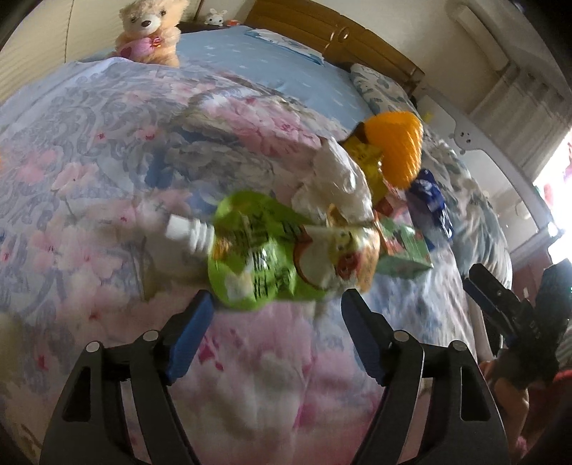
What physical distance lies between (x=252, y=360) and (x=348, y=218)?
0.115 metres

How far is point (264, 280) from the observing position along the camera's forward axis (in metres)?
0.125

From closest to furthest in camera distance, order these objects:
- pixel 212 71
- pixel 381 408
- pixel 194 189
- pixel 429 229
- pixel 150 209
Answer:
pixel 381 408, pixel 150 209, pixel 194 189, pixel 429 229, pixel 212 71

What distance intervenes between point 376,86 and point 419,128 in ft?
5.492

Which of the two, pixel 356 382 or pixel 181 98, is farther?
pixel 181 98

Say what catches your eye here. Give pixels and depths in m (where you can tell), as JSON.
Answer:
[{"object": "green drink pouch", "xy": [264, 250], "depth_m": 0.126}, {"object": "blue wrapper", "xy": [429, 200], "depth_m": 0.204}, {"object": "orange foam net", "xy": [397, 150]}, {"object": "crumpled white paper", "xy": [340, 182], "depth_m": 0.157}, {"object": "yellow packet", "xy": [368, 157], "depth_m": 0.186}, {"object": "teddy bear", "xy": [150, 32]}]

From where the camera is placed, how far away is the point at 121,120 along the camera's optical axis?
6.63 inches

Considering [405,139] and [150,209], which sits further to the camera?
[405,139]

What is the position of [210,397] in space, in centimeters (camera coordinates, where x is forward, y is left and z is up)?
(8.9, 3.4, -8.5)

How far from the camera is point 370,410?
0.111 meters

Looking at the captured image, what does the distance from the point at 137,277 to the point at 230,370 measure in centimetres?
7.5

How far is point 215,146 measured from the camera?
0.196m

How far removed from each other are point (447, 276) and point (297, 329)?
0.263 meters

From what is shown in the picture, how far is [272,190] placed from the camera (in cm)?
19.1

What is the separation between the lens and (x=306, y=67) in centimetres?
100.2

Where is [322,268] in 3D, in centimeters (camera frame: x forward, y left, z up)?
(14.0, -3.0, -2.2)

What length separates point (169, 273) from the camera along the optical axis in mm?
120

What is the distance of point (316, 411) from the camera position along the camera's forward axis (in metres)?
0.102
